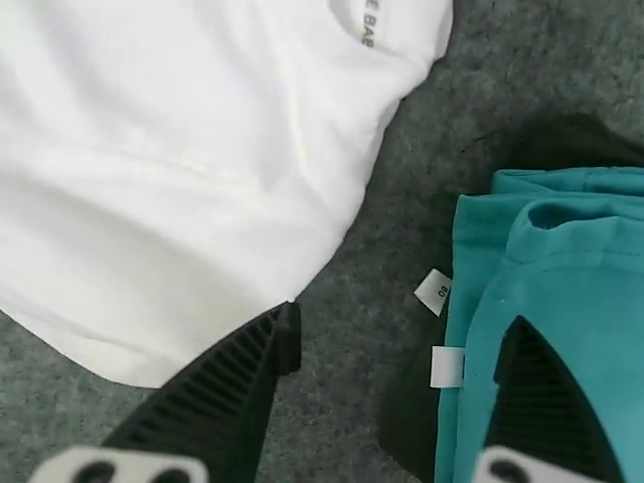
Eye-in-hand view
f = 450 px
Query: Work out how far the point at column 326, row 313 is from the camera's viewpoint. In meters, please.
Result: 0.189 meters
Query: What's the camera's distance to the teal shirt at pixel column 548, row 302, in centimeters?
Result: 15.2 centimeters
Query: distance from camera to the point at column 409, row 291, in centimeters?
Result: 19.1 centimeters
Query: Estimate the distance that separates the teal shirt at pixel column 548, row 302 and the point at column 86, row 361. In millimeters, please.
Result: 175 millimeters
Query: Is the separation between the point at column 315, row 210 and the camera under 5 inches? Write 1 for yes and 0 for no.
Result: 0
